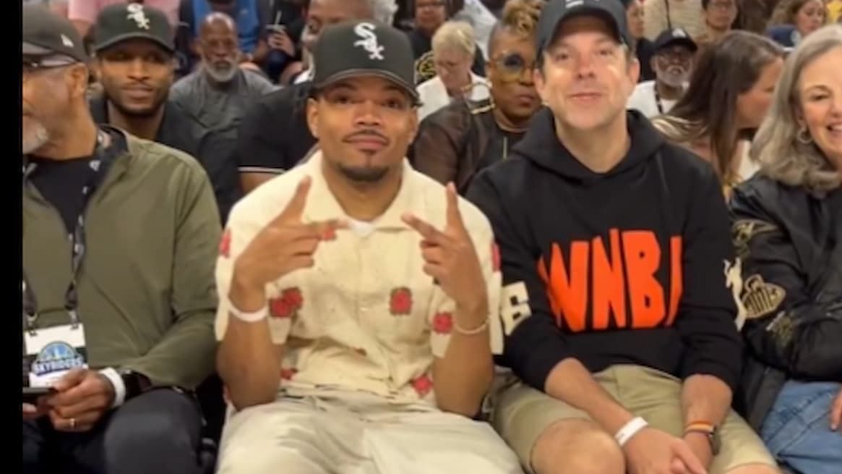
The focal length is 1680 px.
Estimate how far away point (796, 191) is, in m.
2.923
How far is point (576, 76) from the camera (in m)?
2.775
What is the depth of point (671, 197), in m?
2.789
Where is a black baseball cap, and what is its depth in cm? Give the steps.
Location: (363, 56)
Edge pixels: (314, 51), (413, 59)
Apparent size = √((413 − 314)² + (59 − 51)²) = 99 px
True size ≈ 15.4 cm
Depth = focal length × true size / apparent size = 1680 × 15.4 / 99 = 261.3 cm
